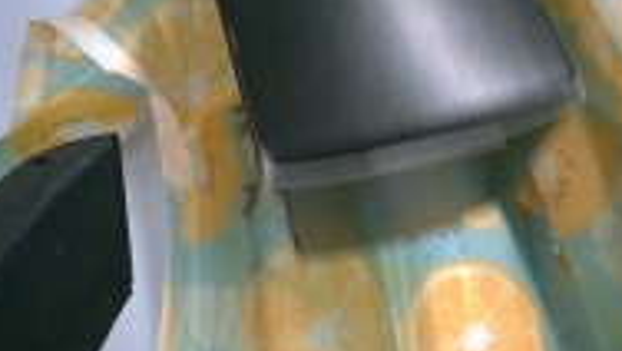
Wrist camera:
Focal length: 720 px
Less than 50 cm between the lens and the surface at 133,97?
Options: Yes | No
Yes
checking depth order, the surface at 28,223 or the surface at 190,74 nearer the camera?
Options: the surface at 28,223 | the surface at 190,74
the surface at 28,223
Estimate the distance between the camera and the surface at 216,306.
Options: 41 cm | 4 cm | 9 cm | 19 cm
19 cm
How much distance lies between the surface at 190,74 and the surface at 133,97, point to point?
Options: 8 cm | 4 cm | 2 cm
4 cm
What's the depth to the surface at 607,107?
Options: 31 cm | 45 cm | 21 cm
21 cm
